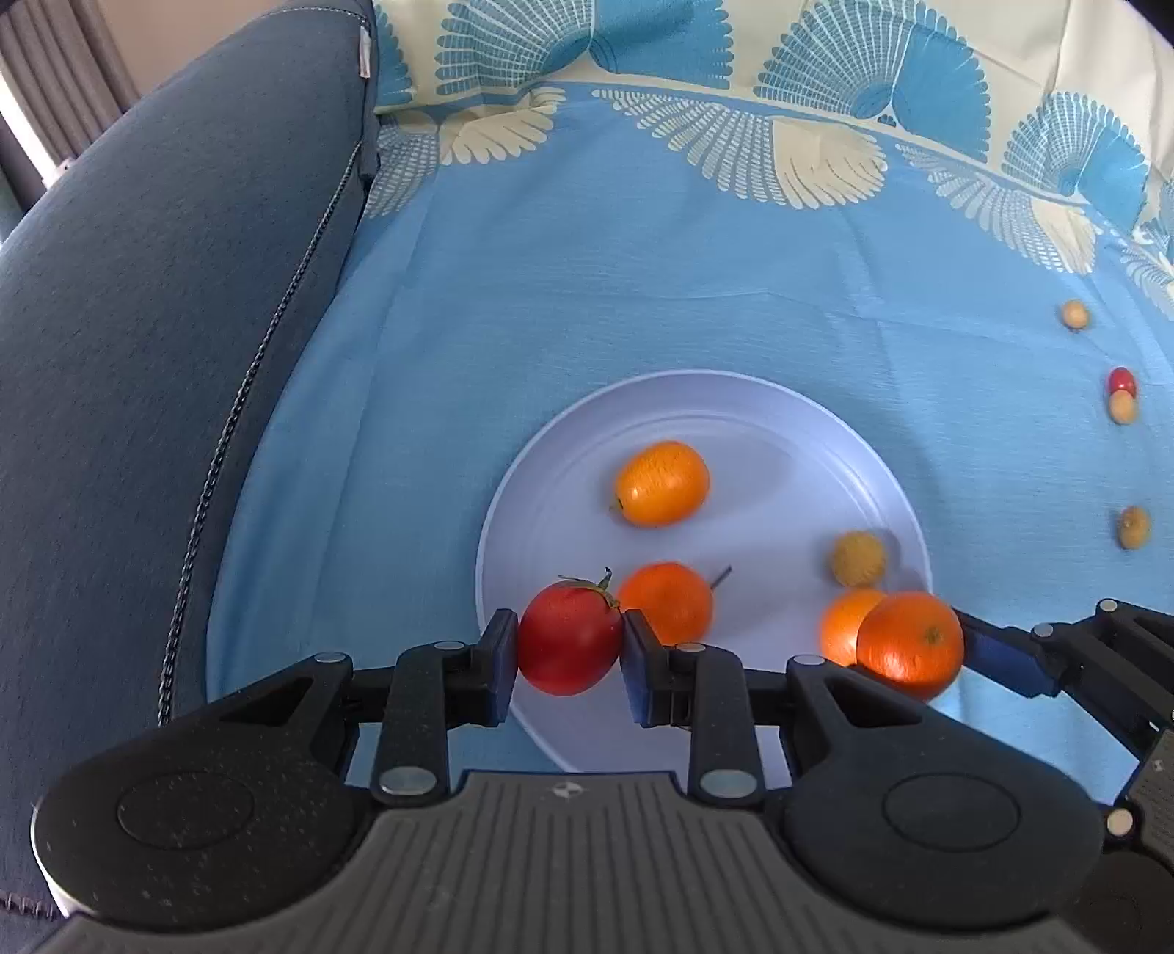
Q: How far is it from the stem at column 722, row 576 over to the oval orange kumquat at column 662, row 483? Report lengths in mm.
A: I'd say 48 mm.
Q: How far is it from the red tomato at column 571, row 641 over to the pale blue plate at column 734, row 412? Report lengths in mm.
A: I'd say 162 mm.
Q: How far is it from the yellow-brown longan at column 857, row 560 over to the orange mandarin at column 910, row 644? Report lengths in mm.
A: I'd say 79 mm.
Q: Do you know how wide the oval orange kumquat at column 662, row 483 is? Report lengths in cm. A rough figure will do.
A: Close to 4 cm.
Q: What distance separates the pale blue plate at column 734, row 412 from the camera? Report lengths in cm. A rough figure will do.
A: Depth: 25 cm.
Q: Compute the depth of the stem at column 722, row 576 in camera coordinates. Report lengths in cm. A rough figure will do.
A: 22 cm from the camera.
